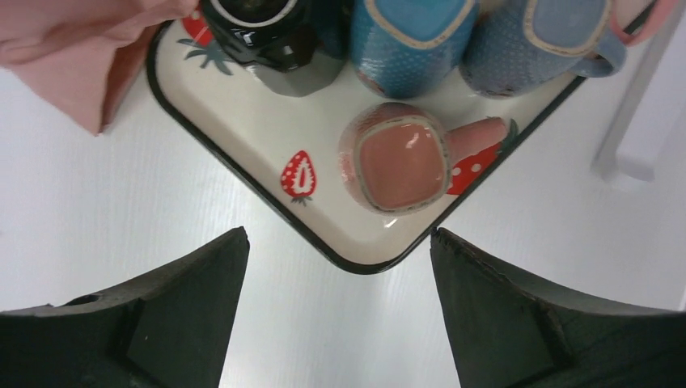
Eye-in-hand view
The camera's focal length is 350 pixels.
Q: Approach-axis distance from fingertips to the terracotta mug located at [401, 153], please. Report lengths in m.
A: About 0.049 m
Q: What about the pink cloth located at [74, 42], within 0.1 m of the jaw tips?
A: Nope
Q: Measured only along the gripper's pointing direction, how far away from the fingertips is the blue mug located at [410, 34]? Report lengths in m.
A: About 0.092 m
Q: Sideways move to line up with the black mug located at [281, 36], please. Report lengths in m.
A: Left by 0.028 m
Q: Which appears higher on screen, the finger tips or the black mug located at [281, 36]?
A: The black mug located at [281, 36]
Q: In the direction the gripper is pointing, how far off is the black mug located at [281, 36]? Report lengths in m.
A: About 0.090 m
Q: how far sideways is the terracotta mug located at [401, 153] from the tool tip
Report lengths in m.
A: Right by 0.032 m
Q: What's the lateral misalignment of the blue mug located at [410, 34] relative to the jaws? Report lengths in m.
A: Right by 0.036 m
